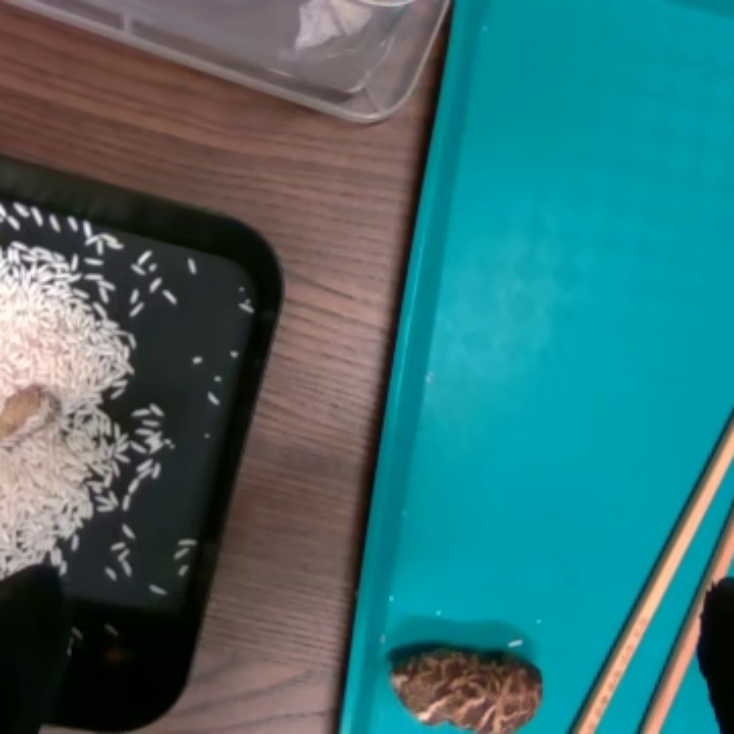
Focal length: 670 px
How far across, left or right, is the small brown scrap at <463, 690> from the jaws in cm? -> 3.1 right
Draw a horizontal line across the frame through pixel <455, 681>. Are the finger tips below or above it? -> above
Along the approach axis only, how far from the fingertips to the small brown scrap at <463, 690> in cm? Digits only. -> 10.8
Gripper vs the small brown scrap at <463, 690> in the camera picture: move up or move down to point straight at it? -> down
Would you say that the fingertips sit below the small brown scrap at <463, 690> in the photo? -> no
